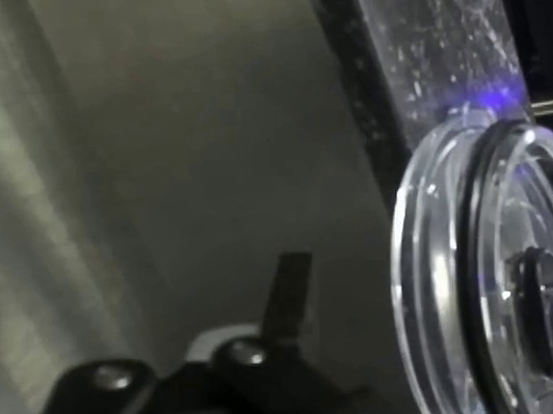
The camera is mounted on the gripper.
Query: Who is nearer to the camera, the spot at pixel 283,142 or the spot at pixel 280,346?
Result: spot at pixel 280,346
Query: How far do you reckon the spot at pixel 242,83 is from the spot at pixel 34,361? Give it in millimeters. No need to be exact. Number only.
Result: 112
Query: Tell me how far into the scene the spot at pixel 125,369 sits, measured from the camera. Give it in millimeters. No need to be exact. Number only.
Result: 113
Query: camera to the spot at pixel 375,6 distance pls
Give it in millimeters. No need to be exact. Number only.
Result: 168
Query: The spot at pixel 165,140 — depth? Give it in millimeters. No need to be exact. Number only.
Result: 218
